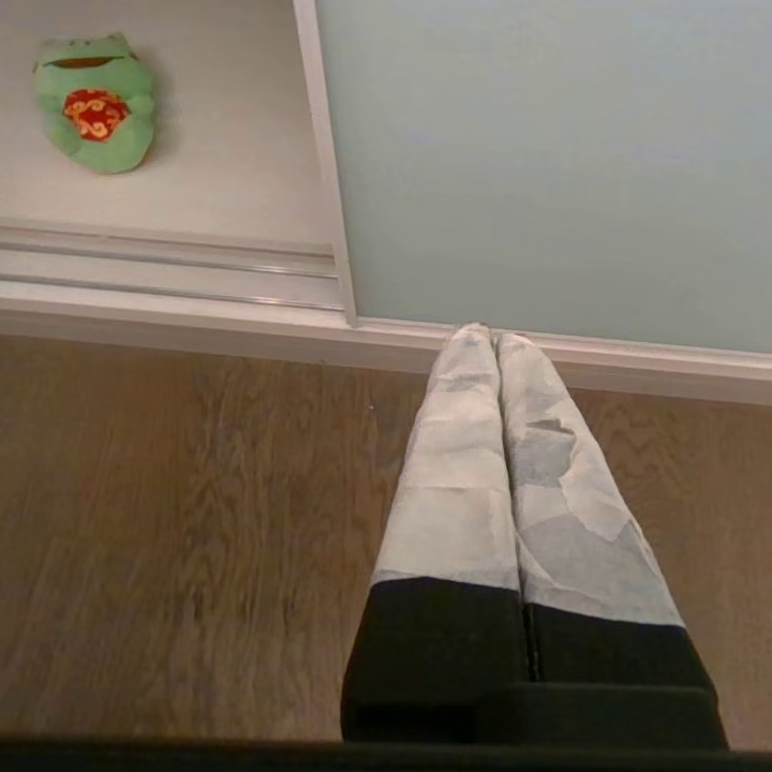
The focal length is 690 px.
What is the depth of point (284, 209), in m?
0.770
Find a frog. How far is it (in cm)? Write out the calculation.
Pixel: (92, 78)
Edge pixels: (42, 110), (154, 99)
Size in the image = √((154 − 42)² + (110 − 99)²) = 113 px
Real size ≈ 11.9 cm
Distance from the camera = focal length × real size / size in the image = 690 × 11.9 / 113 = 72.7 cm
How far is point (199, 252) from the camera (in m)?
0.752
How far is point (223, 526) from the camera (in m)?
0.695
